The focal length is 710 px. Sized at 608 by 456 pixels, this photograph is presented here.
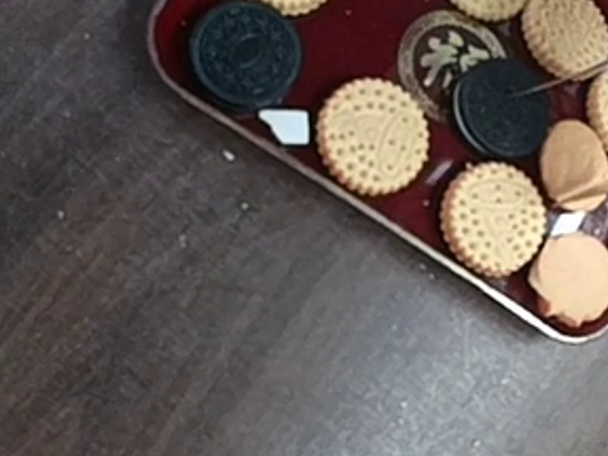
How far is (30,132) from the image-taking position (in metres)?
0.271

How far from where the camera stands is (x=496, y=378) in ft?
0.997

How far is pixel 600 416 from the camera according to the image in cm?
31.4

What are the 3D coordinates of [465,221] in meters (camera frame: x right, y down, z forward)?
(0.067, -0.003, 0.292)

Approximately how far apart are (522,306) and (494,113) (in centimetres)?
8.6

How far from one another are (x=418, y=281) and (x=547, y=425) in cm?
9.3

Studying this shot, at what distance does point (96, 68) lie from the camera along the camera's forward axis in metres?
0.280

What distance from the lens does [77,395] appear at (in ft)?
0.867

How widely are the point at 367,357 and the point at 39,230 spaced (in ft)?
0.469

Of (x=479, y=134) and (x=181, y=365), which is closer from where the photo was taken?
(x=181, y=365)

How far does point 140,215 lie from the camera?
0.911 ft

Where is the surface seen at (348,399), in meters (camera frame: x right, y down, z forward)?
(0.018, 0.071, 0.288)

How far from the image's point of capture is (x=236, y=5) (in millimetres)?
280

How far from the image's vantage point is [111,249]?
27.4 cm

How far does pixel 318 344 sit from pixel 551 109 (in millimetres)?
153

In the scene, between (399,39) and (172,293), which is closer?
(172,293)

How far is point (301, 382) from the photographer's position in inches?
11.20

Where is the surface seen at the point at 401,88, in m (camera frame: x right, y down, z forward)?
(0.042, -0.061, 0.304)

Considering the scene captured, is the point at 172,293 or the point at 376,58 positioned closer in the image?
the point at 172,293

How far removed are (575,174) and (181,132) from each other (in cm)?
17.6
